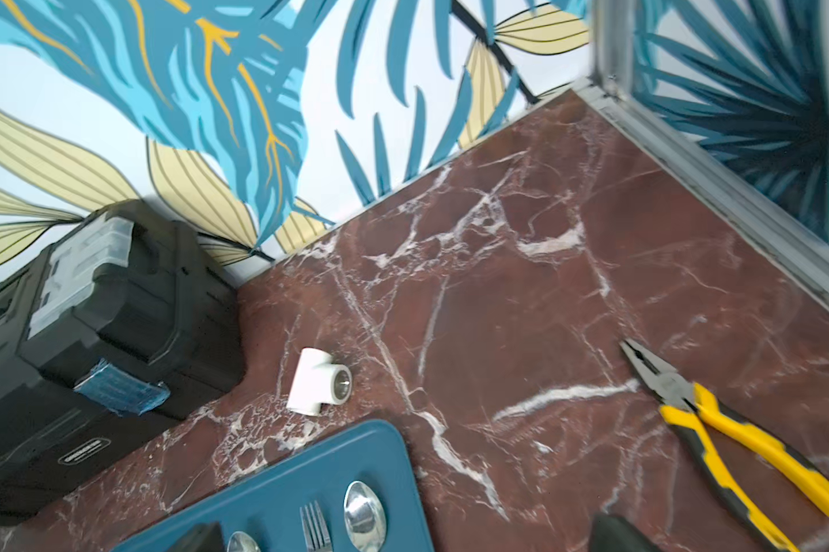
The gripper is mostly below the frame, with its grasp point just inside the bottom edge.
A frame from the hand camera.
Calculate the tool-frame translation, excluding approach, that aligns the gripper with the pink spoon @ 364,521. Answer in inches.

1.4 inches to the left, 7.9 inches down.

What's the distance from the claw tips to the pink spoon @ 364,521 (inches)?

10.1 inches.

